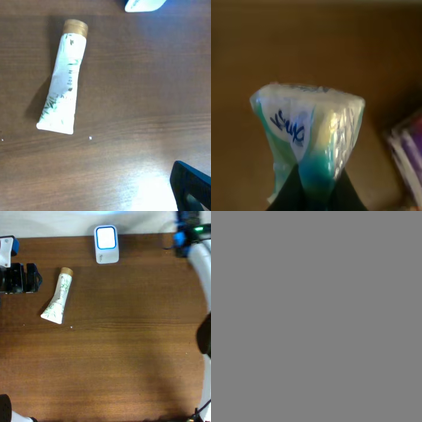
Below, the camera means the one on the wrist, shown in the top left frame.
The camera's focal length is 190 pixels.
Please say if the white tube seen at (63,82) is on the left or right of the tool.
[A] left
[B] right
A
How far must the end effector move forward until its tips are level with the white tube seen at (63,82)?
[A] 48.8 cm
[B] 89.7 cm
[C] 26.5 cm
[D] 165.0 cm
C
